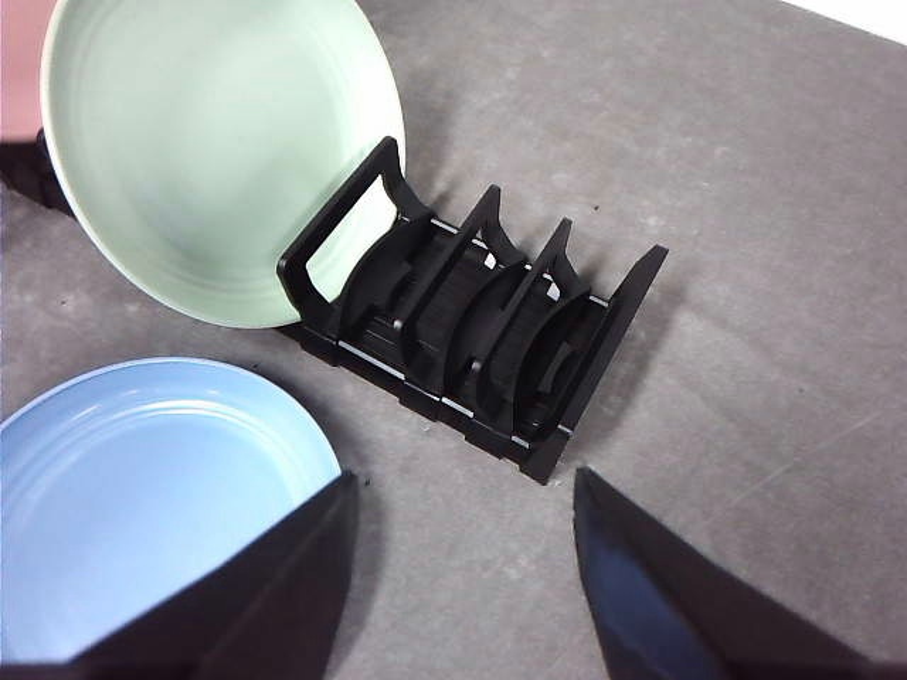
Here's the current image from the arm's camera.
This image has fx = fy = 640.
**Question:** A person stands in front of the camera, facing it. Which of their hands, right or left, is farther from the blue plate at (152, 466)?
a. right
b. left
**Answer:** b

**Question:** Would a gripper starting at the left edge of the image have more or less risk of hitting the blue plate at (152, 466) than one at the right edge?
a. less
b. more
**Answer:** b

